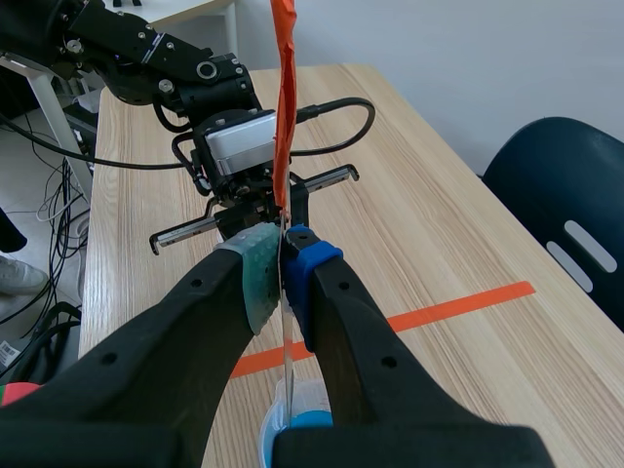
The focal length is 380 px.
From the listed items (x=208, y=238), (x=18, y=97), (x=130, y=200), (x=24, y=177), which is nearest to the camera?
(x=208, y=238)

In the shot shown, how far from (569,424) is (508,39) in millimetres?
833

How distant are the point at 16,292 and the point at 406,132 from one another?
1.372 metres

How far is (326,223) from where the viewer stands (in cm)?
54.5

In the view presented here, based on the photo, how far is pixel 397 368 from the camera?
6.5 centimetres

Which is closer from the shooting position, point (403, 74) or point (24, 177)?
point (403, 74)

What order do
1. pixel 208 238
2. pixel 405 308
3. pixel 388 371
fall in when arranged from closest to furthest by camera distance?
pixel 388 371 → pixel 405 308 → pixel 208 238

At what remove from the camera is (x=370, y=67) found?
0.897 m

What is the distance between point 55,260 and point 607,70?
1781 mm

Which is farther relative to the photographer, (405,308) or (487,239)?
(487,239)

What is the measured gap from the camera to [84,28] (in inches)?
10.47

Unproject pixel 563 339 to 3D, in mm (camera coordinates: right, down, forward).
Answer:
(284, 125, 438)

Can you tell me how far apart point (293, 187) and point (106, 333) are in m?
0.289

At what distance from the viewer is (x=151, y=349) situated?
0.067 meters

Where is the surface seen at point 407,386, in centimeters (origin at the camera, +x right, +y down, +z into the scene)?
(1.4, 2.5, 6.2)

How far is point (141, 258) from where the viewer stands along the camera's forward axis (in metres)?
0.486

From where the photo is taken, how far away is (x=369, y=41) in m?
1.032

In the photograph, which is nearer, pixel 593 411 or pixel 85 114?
pixel 593 411

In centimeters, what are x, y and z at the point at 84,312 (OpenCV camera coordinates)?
(-26.7, 9.2, 43.1)

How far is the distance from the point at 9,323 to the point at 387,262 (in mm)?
1382

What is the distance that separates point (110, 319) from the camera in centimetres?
42.6

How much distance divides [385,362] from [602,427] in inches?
17.40

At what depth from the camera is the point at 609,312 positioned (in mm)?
607
